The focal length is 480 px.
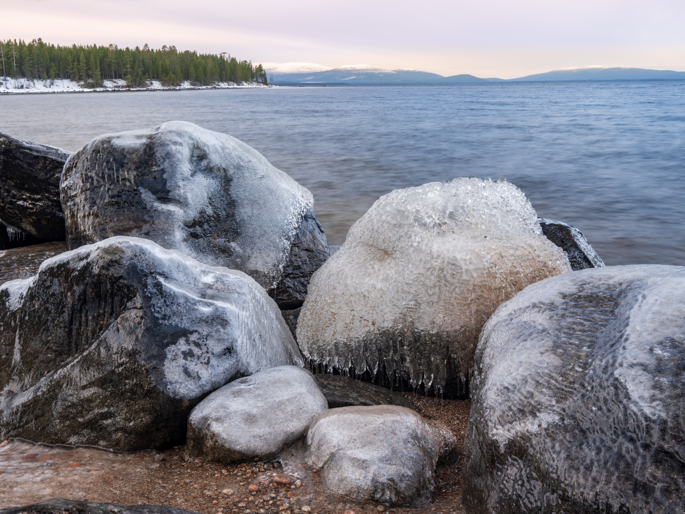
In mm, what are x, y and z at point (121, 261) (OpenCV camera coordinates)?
(-1127, 20, 2458)

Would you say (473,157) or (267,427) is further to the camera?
(473,157)

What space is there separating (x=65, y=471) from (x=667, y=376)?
7.69 ft

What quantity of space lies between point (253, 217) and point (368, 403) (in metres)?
2.31

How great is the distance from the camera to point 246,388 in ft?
7.95

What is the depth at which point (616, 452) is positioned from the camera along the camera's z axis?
157 cm

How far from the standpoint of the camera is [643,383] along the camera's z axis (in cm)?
159

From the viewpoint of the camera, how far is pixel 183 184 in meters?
4.20

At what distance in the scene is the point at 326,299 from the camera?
11.1 ft

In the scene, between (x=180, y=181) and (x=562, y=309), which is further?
(x=180, y=181)

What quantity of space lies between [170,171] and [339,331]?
7.00ft

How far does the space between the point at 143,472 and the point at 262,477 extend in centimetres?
55

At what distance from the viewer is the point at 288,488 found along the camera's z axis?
2.10 m

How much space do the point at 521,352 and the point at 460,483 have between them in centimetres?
75

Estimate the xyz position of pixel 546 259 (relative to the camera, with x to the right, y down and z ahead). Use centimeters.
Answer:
(133, 2, 317)

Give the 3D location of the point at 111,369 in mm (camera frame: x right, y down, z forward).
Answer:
(-1123, 548, 2343)

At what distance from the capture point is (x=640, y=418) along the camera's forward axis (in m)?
1.54

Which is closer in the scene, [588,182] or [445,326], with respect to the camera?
[445,326]

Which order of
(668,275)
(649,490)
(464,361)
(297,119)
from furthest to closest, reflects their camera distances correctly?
1. (297,119)
2. (464,361)
3. (668,275)
4. (649,490)

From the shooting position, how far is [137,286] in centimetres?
244

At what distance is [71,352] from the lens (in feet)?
8.39

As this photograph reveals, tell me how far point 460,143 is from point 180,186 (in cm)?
1601

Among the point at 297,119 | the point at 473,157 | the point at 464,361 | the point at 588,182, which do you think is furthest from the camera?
the point at 297,119
